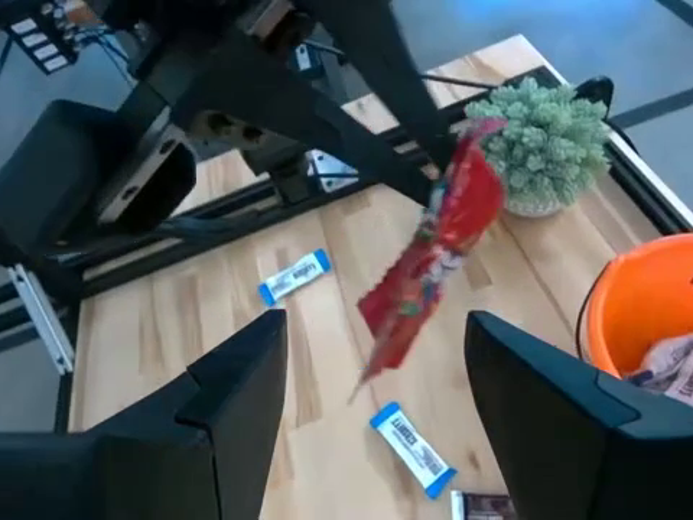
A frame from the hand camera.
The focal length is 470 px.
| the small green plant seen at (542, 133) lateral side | Right |
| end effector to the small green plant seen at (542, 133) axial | 14.8 inches |
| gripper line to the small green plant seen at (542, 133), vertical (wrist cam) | Up 0.3 inches |
